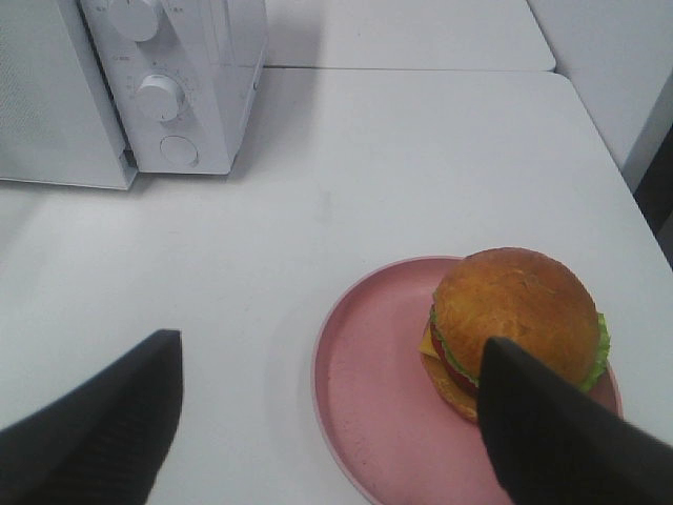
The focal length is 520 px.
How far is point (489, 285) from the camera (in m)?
0.324
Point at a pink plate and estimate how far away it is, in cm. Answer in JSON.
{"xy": [368, 390], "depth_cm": 37.8}
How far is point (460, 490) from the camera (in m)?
0.332
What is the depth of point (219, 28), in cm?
47.1
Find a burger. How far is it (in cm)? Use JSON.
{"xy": [515, 309], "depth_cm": 31.1}
